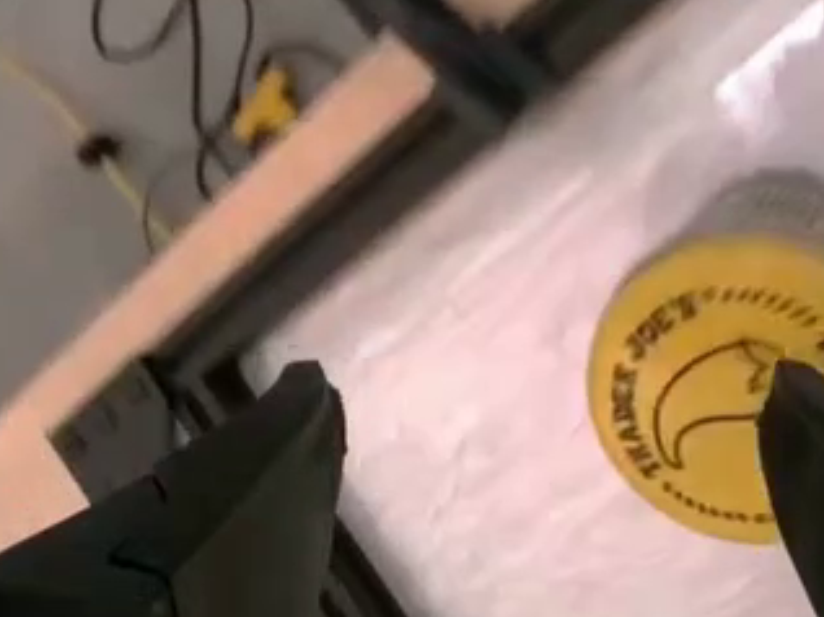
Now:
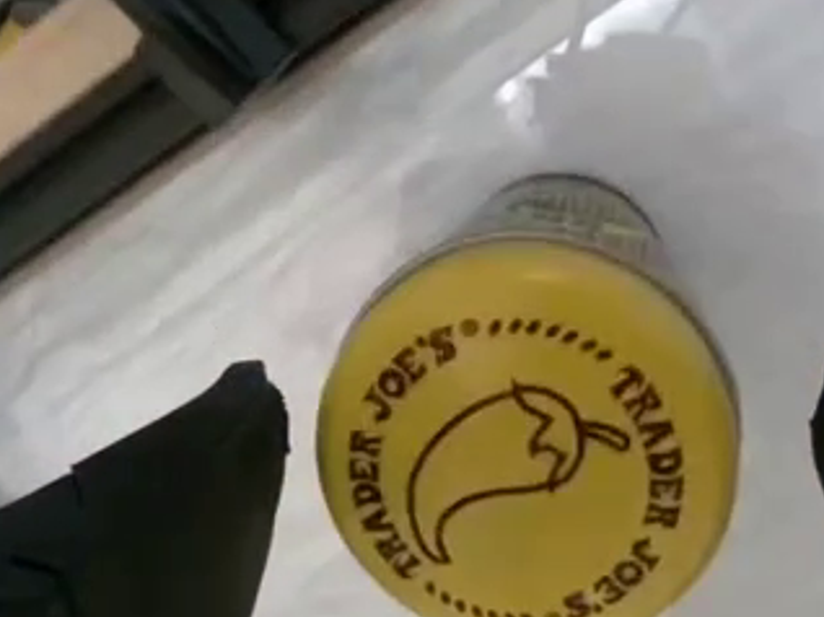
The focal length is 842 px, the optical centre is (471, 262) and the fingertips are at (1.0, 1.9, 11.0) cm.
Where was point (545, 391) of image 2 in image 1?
[765, 344]
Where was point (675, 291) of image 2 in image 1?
out of view
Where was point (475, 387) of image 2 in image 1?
[711, 338]
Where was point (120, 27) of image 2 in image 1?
[415, 75]
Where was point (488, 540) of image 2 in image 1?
[714, 453]
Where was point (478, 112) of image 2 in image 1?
[717, 111]
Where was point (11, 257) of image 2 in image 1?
[335, 263]
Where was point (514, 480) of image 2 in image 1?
[736, 409]
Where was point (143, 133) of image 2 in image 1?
[436, 156]
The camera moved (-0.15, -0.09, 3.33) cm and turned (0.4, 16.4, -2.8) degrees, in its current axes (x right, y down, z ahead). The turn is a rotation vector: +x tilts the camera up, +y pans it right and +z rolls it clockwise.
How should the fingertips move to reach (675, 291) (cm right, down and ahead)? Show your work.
Match in image 1: out of view, so can't triangulate
Estimated depth ≈ 9.5 cm
Right of the camera = (x − centre x) × depth ÷ focal length = (675 − 471) × 9.5 ÷ 842 = 2.3 cm
Down from the camera = (y − centre y) × depth ÷ focal length = (291 − 262) × 9.5 ÷ 842 = 0.3 cm
Offset = (right, down, depth) − fingertips = (2.3, 0.3, 9.5) − (1.0, 1.9, 11.0) = (1.3, -1.6, -1.5) cm
Between the fingers? no
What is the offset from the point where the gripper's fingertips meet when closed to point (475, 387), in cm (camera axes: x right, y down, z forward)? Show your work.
Match in image 1: (711, 338)
Lens distortion: small
Corrected for the turn = (711, 338) rotated by (-0.4, -16.4, 2.8) degrees = (460, 346)
Shift in y = 346 − 387 = -41 px
Pixels from centre = 346 − 262 = 84 px
Depth = (focal length × move down − pixels from centre × move ahead) ÷ shift = (842 × (-0.09) − 84 × 3.33) ÷ (-41) = (-75.78 − 279.72) ÷ (-41) = -355.5 ÷ (-41) = 8.7 cm
Right of the camera = (x − centre x) × depth ÷ focal length = (475 − 471) × 8.7 ÷ 842 = 0.0 cm
Down from the camera = (y − centre y) × depth ÷ focal length = (387 − 262) × 8.7 ÷ 842 = 1.3 cm
Offset = (right, down, depth) − fingertips = (0.0, 1.3, 8.7) − (1.0, 1.9, 11.0) = (-1.0, -0.6, -2.3) cm
Between the fingers? maybe
